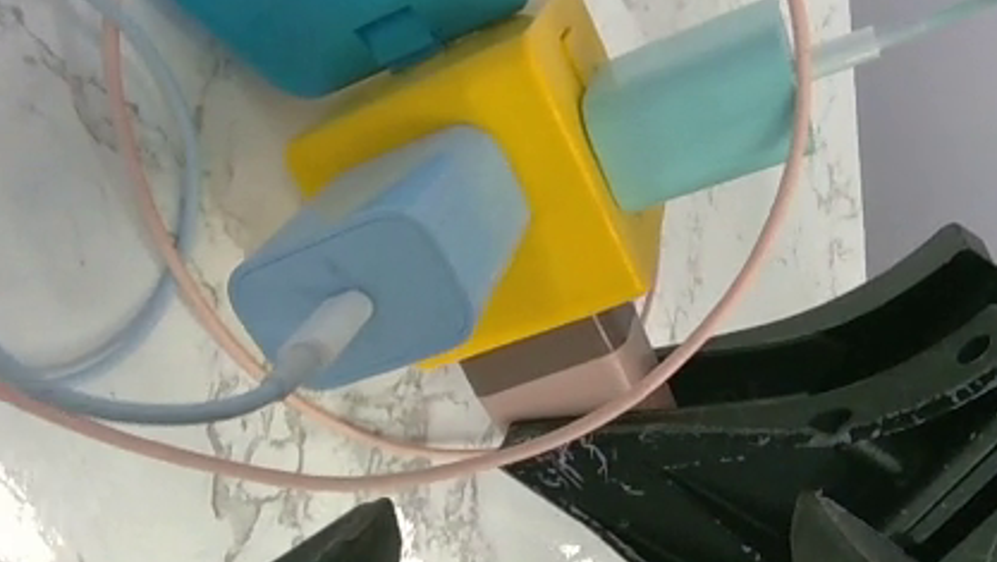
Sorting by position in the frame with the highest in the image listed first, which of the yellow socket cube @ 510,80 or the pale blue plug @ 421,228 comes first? the yellow socket cube
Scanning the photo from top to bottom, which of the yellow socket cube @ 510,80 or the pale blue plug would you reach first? the yellow socket cube
